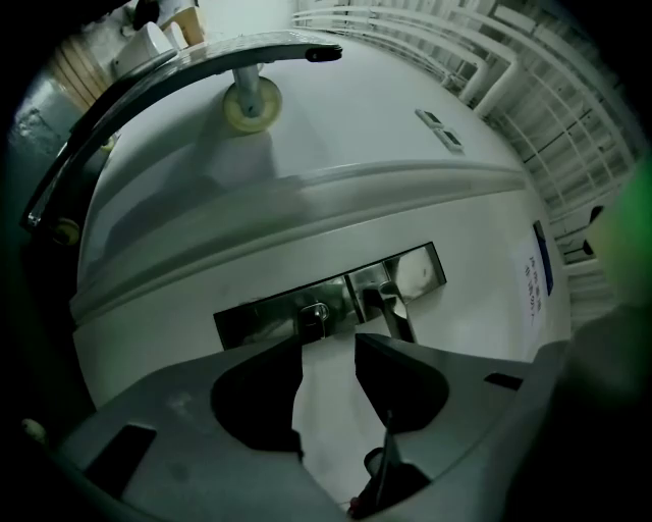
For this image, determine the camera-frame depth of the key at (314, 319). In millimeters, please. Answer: approx. 170 millimeters
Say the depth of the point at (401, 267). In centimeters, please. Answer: approx. 19.3 centimeters
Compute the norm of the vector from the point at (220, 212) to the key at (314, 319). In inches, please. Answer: approx. 8.2 inches
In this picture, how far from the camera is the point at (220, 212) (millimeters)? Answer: approx. 202 millimeters
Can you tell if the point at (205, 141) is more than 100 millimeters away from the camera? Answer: yes
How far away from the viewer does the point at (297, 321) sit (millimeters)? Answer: approx. 168 millimeters
